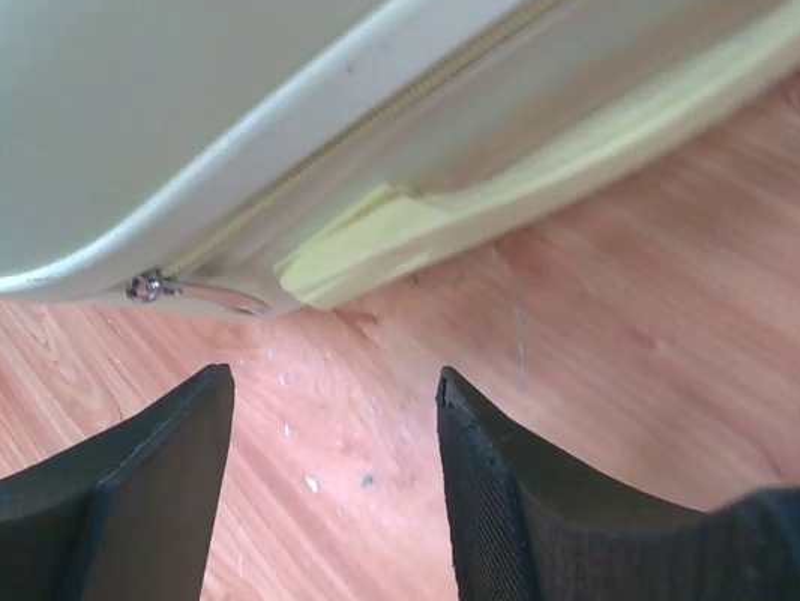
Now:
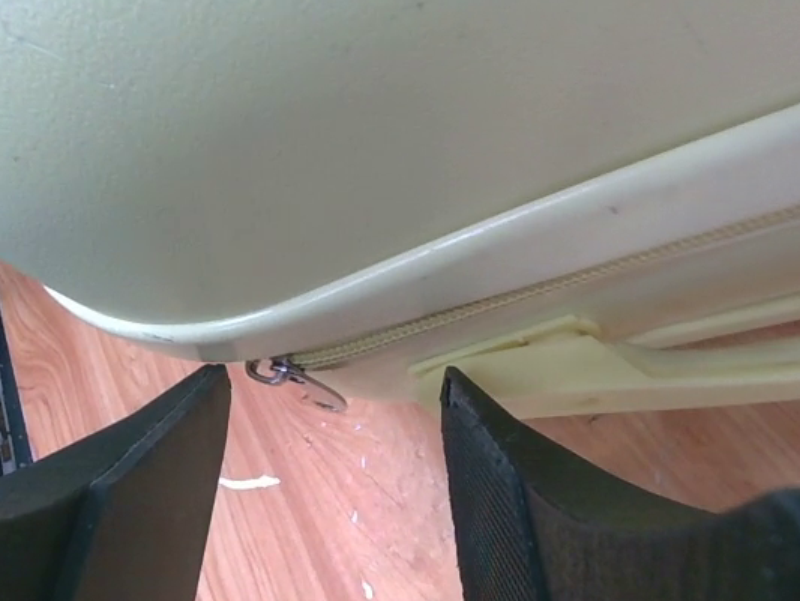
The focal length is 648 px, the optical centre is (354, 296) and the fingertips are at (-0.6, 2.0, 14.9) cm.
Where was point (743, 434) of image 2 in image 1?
[568, 254]
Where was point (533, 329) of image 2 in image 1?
[360, 204]
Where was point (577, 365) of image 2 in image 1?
[398, 223]
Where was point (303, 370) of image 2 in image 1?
[174, 280]
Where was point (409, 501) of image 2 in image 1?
[327, 400]
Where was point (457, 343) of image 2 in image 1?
[300, 232]
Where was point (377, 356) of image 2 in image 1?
[234, 253]
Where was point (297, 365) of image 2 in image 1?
[167, 277]
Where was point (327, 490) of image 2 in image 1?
[259, 415]
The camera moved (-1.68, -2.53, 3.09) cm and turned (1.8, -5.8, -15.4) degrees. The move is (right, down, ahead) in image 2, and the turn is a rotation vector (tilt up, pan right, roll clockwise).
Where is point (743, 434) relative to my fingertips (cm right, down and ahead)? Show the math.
Same point in image 1: (568, 254)
Lens distortion: small
Without the rotation = (568, 254) rotated by (-1.8, 5.8, 15.4) degrees = (644, 343)
Disparity in x = 644 - 743 = -99 px
Pixels from centre = 644 - 354 = 290 px
Depth = (focal length × move right - pixels from centre × move ahead) / disparity = (648 × (-1.68) - 290 × 3.09) / (-99) = (-1088.64 - 896.1) / (-99) = -1984.74 / (-99) = 20.0 cm
Right of the camera = (x - centre x) × depth / focal length = (743 - 354) × 20.0 / 648 = 12.0 cm
Down from the camera = (y - centre y) × depth / focal length = (434 - 296) × 20.0 / 648 = 4.3 cm
Offset = (right, down, depth) - fingertips = (12.0, 4.3, 20.0) - (-0.6, 2.0, 14.9) = (12.6, 2.3, 5.1) cm
Between the fingers? no
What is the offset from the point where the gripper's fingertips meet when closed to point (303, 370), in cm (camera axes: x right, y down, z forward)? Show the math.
Same point in image 1: (174, 280)
Lens distortion: small
Without the rotation = (174, 280) rotated by (-1.8, 5.8, 15.4) degrees = (250, 263)
Disparity in y = 263 - 370 = -107 px
Pixels from centre = 263 - 296 = -33 px
Depth = (focal length × move down - pixels from centre × move ahead) / disparity = (648 × (-2.53) - (-33) × 3.09) / (-107) = (-1639.44 - (-101.97)) / (-107) = -1537.47 / (-107) = 14.4 cm
Right of the camera = (x - centre x) × depth / focal length = (303 - 354) × 14.4 / 648 = -1.1 cm
Down from the camera = (y - centre y) × depth / focal length = (370 - 296) × 14.4 / 648 = 1.6 cm
Offset = (right, down, depth) - fingertips = (-1.1, 1.6, 14.4) - (-0.6, 2.0, 14.9) = (-0.5, -0.4, -0.5) cm
Between the fingers? yes
